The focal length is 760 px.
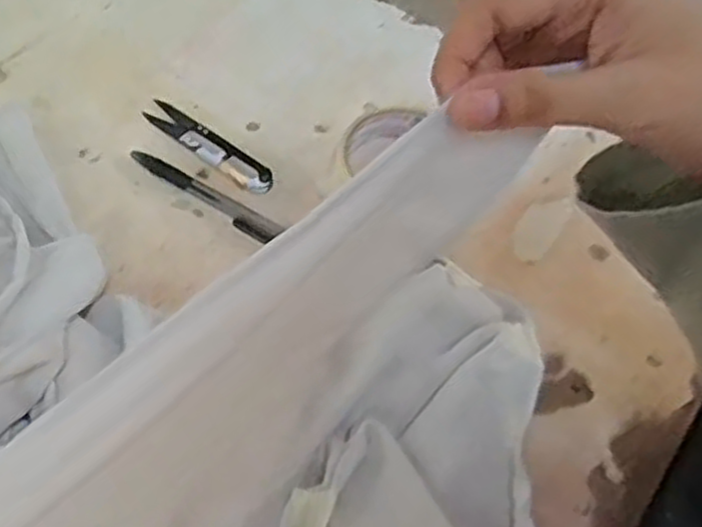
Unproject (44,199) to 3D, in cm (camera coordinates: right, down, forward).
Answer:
(-18.7, -3.8, 43.8)

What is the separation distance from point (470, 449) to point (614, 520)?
0.074 metres

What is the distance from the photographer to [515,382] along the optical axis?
430 mm

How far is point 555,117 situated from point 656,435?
0.248 metres

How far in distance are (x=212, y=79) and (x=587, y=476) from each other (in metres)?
0.330

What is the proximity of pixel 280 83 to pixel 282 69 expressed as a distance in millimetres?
15

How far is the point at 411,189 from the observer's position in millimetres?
267

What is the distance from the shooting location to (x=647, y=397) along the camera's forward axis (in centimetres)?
45.6

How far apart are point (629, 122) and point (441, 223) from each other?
6.8cm

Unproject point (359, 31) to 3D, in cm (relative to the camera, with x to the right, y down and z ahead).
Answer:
(0.5, -17.6, 57.6)

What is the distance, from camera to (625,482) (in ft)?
1.406

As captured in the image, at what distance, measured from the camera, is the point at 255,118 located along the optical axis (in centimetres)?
51.0

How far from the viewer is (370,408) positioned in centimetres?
40.3

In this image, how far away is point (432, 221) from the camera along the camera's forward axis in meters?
0.285

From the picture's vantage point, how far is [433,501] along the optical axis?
1.260ft

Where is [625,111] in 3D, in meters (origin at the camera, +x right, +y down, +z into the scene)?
(0.085, -0.050, 0.264)

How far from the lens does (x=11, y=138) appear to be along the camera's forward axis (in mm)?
456

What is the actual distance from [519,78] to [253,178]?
9.85 inches
